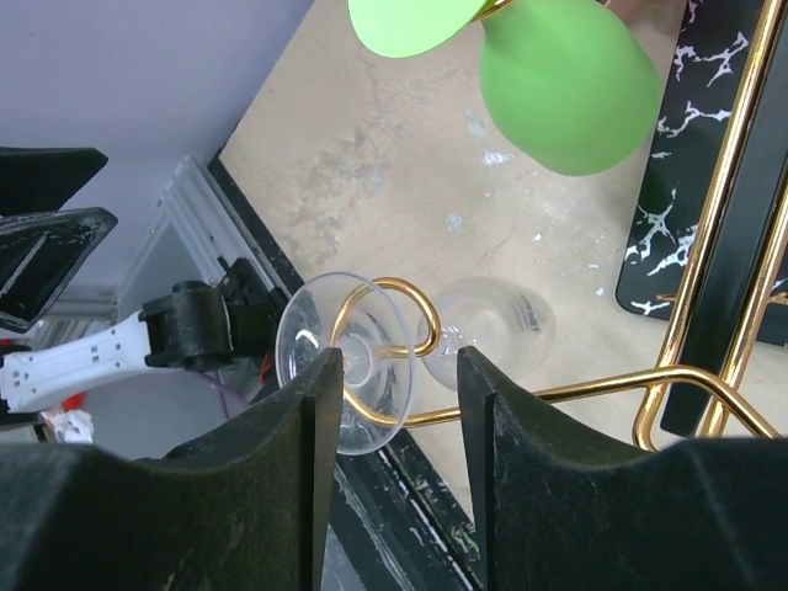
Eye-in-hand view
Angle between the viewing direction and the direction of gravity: 33°
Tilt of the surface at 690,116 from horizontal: 1°
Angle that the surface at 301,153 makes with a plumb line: 90°
